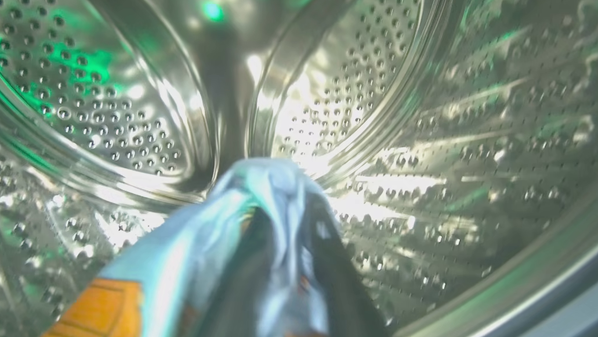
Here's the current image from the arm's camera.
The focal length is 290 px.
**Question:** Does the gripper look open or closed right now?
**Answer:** It looks closed, with fabric bunched at its tip.

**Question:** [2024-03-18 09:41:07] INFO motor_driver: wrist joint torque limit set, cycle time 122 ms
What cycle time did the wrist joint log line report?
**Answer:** 122 ms

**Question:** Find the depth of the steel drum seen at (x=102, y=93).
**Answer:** about 29.8 centimetres

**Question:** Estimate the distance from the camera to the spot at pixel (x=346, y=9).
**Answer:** about 30.5 centimetres

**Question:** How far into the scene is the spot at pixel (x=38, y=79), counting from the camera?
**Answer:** about 27.7 centimetres

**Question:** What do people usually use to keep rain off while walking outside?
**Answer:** An umbrella

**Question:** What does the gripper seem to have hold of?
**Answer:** A light blue piece of fabric

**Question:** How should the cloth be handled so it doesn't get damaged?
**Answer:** Grip it firmly but don't yank it

